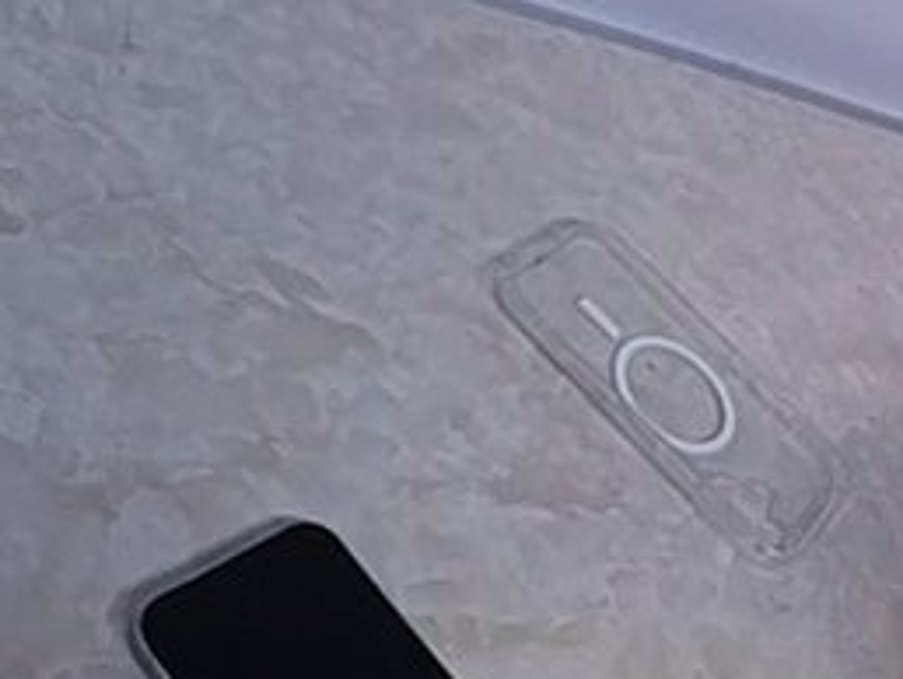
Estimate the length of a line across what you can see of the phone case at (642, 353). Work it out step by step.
Real size ≈ 15.9 cm
Endpoints: (531, 240), (817, 532)
Apparent size = √((817 - 531)² + (532 - 240)²) = 409 px
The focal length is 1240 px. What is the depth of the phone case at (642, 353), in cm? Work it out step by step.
Depth = focal length × real size / apparent size = 1240 × 15.9 / 409 = 48.2 cm
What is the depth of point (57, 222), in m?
0.393
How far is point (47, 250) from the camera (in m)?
0.383
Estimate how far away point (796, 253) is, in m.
0.556
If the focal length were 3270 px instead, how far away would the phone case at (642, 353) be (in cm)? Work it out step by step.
Depth = focal length × real size / apparent size = 3270 × 15.9 / 409 = 127.1 cm
